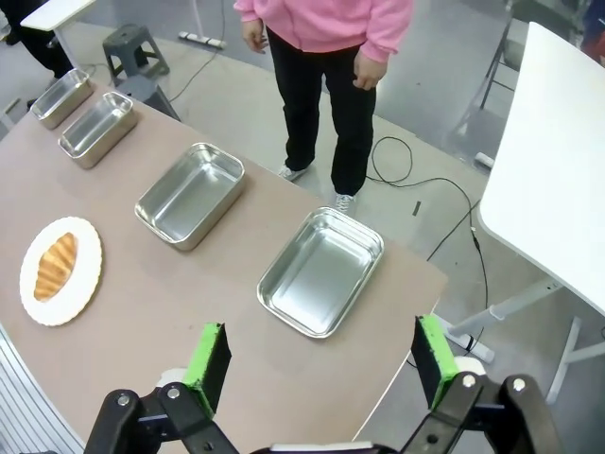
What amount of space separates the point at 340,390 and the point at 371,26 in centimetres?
78.3

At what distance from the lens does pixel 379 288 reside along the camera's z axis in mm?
526

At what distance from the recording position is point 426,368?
4.46 inches

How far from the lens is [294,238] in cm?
51.2

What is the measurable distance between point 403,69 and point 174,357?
2.28 metres

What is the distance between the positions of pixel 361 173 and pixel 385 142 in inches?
18.96

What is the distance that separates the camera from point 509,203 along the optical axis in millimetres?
594

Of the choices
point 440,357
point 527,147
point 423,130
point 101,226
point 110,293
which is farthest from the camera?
point 423,130

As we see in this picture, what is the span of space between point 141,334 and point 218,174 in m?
0.32

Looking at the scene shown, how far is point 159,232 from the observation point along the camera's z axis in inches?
21.32

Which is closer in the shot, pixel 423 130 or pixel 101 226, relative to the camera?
pixel 101 226

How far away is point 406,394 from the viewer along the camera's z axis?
1288 millimetres

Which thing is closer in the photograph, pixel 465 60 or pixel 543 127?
pixel 543 127

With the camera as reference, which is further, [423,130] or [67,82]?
[423,130]

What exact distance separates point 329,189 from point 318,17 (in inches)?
40.06

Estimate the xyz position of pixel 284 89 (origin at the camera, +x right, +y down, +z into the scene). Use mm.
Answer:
(-70, -527, 1170)

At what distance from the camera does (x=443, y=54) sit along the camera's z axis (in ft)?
7.24

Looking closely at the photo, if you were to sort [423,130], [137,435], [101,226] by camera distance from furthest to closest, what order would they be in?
[423,130] > [101,226] > [137,435]

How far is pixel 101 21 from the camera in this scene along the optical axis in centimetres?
263.8

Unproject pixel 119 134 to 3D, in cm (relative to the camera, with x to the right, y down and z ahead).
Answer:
(-41.0, -22.1, 66.5)

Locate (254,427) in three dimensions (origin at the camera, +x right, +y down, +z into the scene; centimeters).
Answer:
(-7.0, 28.0, 43.6)

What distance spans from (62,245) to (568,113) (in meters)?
1.29

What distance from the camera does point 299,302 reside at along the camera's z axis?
519mm
